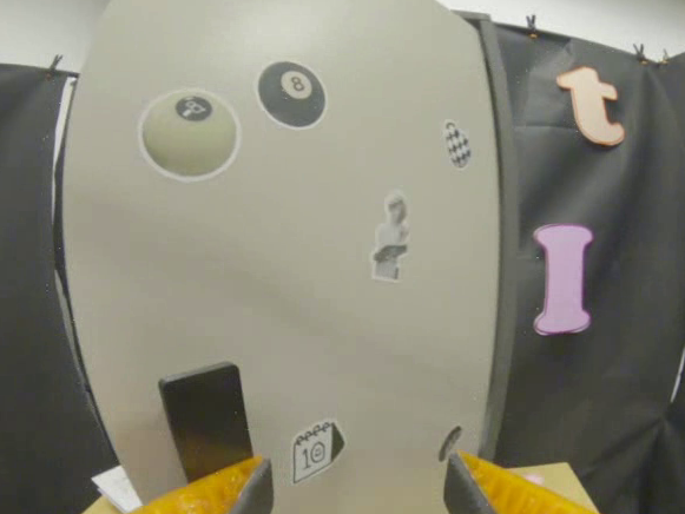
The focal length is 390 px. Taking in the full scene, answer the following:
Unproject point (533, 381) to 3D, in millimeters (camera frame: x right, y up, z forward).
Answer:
(487, -342, 843)

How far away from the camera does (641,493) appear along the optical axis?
702 millimetres

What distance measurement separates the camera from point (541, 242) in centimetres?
83.7

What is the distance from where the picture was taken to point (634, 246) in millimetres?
789

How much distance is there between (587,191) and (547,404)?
638mm

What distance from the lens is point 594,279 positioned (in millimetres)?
811

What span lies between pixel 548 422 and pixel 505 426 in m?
0.127

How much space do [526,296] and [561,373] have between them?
25.5 centimetres

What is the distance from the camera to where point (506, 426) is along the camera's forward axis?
2.811 ft

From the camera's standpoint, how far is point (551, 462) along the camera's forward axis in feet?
2.717

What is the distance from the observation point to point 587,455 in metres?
0.808

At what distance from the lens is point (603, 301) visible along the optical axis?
2.648 ft

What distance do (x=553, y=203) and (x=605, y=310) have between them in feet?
1.099

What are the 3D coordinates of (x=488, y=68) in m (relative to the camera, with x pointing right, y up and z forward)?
(0.159, 0.253, 0.367)

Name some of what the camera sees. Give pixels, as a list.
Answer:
- black handle (204, 420)
- shoe cabinet door (278, 296)
